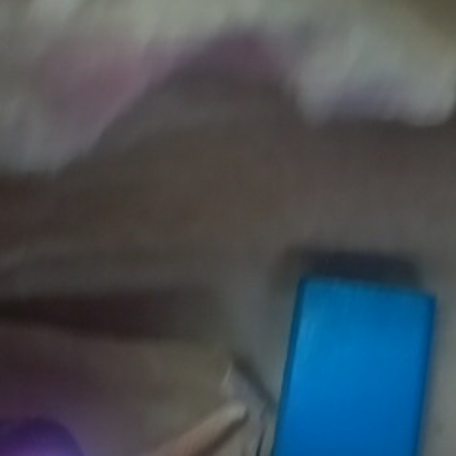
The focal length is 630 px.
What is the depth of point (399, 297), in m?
0.14
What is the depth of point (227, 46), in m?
0.05
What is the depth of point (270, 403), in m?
0.14
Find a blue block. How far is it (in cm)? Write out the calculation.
Location: (346, 430)
Opposite edges: (276, 427), (419, 448)
Span in pixels = sqrt((419 - 276)^2 + (448 - 427)^2) = 145 px
Actual span ≈ 3.0 cm
Depth = focal length * actual span / span in pixels = 630 * 3.0 / 145 = 13.0 cm
